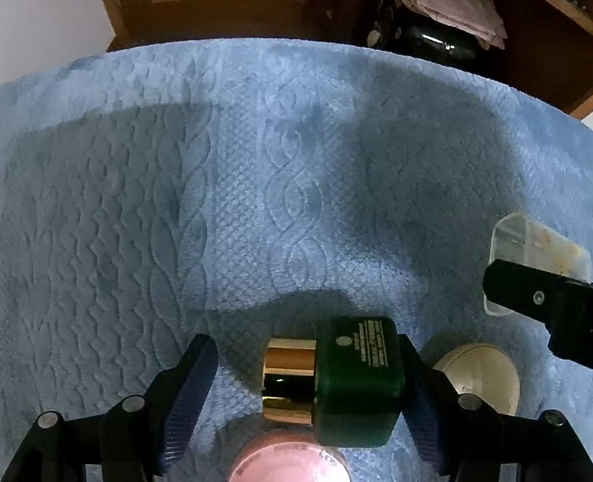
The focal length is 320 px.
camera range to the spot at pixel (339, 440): 9.0 cm
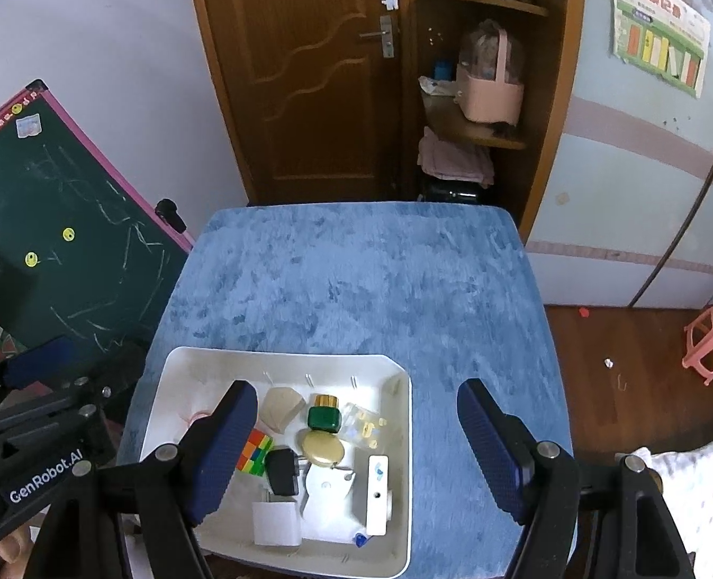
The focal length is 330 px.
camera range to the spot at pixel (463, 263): 54.7 cm
